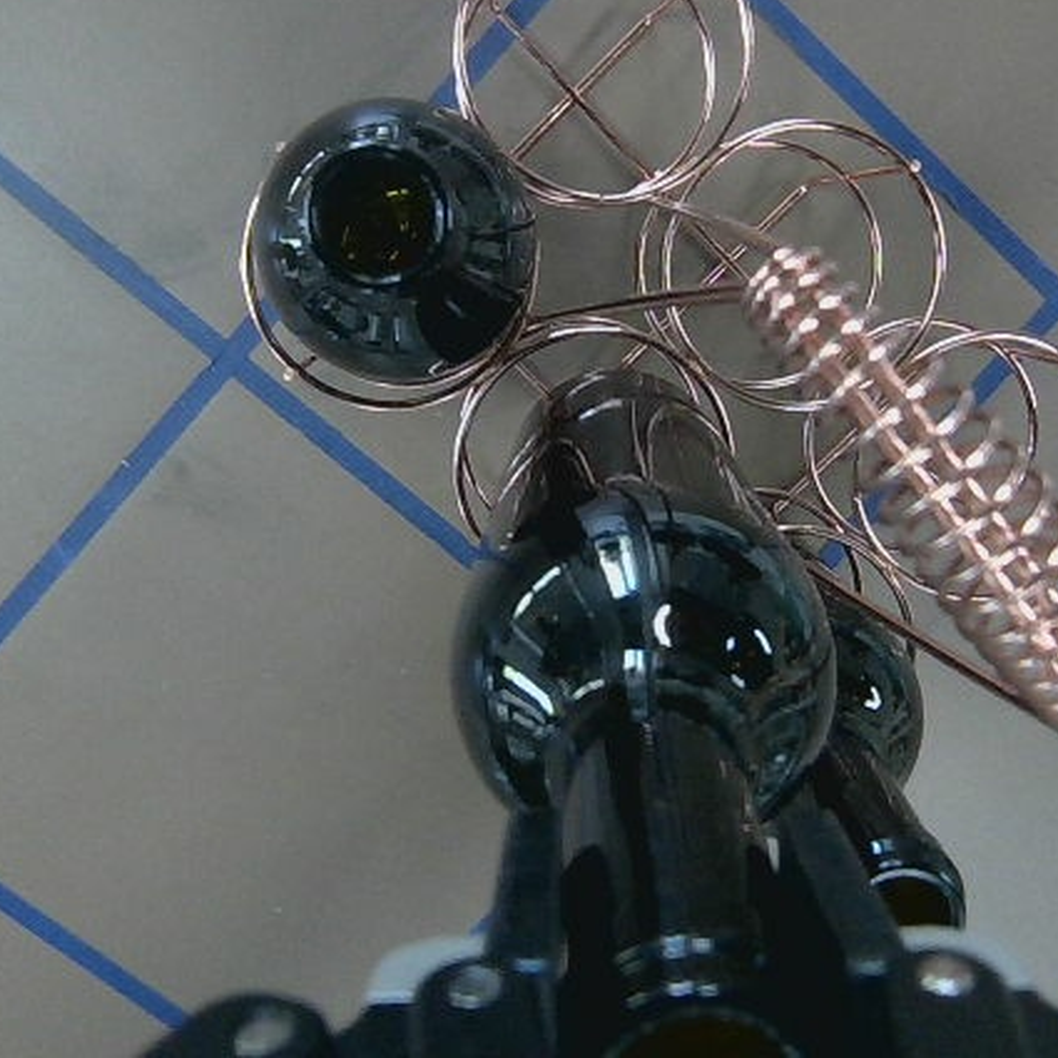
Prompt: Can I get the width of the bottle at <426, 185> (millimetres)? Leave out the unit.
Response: 70

